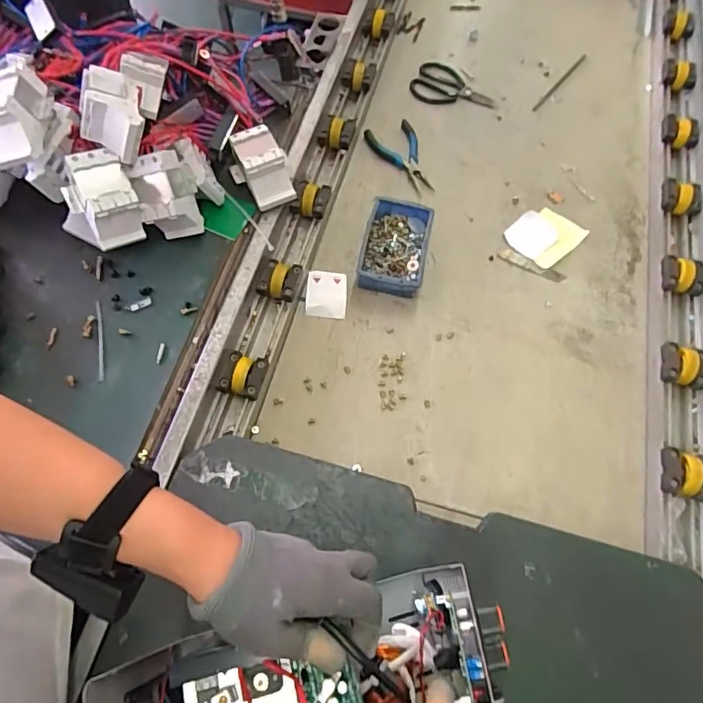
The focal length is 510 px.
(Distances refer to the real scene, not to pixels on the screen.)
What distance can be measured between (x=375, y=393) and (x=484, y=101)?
2.010 feet

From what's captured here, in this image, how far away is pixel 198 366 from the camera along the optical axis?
0.626 metres

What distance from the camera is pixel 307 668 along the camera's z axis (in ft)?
1.213

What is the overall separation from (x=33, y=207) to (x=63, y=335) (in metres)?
0.192

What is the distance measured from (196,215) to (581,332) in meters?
0.566

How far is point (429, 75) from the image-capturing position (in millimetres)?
950

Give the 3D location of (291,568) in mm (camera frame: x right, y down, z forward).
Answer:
(-40, 144, 351)

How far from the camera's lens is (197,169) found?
663mm

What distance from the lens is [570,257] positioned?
31.49 inches

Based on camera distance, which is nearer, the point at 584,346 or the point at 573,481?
the point at 573,481

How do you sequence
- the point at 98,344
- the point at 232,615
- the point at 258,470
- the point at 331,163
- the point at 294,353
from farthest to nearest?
1. the point at 331,163
2. the point at 294,353
3. the point at 98,344
4. the point at 258,470
5. the point at 232,615

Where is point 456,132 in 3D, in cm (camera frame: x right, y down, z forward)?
(18.8, -39.2, 89.7)

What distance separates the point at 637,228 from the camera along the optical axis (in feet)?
2.718

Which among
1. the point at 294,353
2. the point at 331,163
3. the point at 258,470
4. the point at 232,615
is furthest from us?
the point at 331,163

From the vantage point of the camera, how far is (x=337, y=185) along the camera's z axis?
0.817 metres

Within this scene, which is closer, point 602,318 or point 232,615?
point 232,615

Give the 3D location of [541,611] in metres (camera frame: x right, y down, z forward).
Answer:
(0.190, 0.258, 0.527)

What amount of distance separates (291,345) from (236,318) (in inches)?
3.27

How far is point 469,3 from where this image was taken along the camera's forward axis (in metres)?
1.041

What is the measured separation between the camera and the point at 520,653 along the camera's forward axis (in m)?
0.509

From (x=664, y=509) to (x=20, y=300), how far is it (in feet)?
2.745

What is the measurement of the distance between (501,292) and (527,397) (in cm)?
16.7

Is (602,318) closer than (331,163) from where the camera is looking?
Yes
